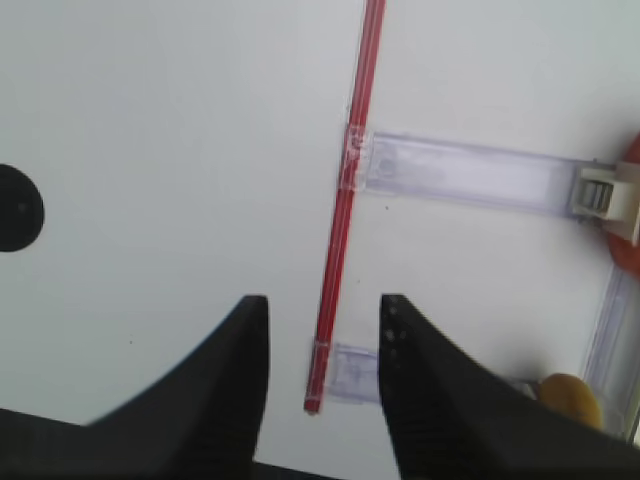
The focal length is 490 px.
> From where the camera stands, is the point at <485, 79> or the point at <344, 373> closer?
The point at <485, 79>.
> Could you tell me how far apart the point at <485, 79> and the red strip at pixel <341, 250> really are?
~5.1 inches.
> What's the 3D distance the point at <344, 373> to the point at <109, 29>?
~10.2 inches.
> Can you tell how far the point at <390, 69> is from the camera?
~11.1 inches.
